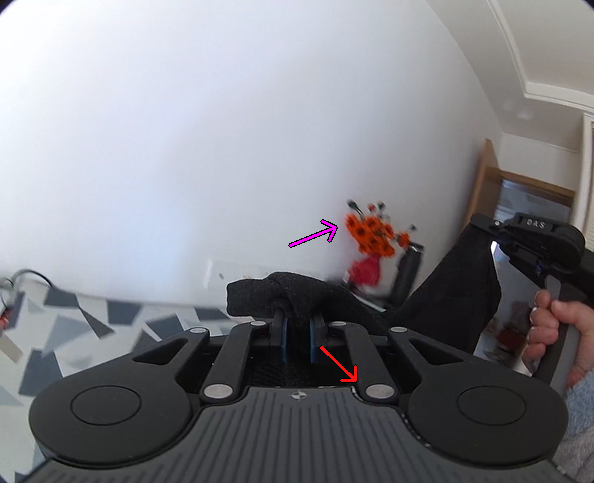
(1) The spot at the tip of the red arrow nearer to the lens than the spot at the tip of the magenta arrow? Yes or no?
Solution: Yes.
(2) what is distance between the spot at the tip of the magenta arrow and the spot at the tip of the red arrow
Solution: About 97.6 cm.
